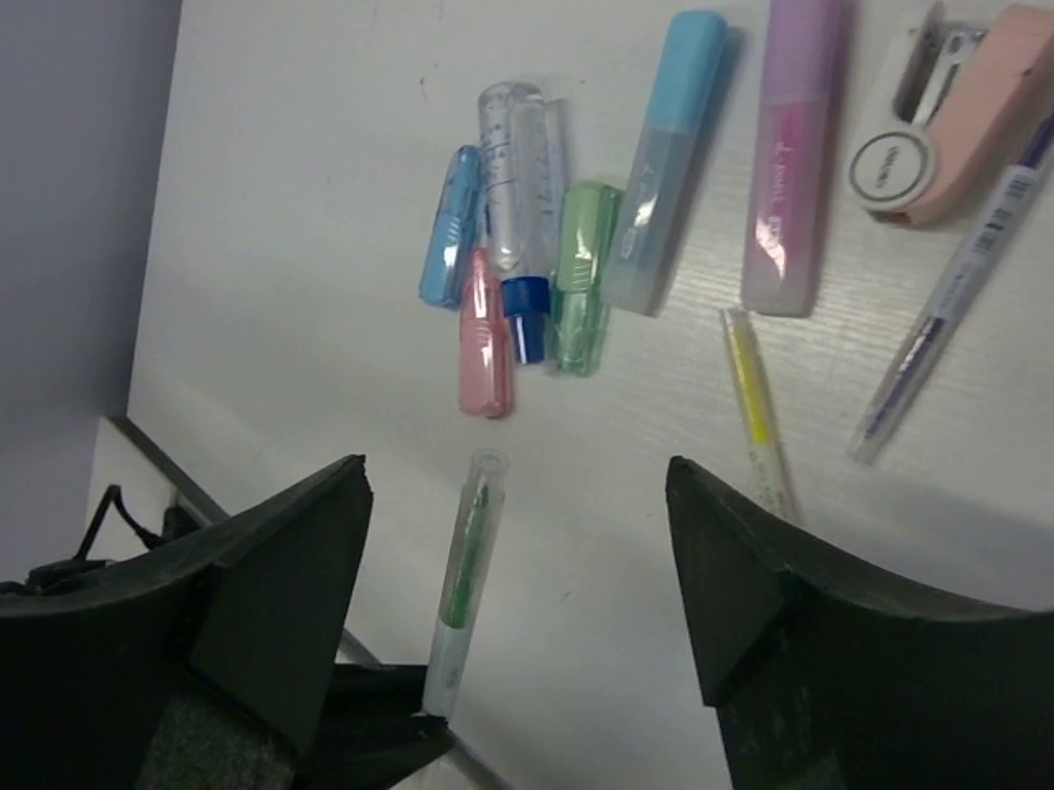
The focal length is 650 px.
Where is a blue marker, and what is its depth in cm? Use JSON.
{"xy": [452, 242], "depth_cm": 33.6}
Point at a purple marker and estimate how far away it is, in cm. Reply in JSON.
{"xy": [781, 264], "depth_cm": 22.7}
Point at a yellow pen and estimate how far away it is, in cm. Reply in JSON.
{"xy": [748, 374], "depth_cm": 24.4}
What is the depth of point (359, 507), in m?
0.141
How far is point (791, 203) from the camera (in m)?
0.224
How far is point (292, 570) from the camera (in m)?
0.104
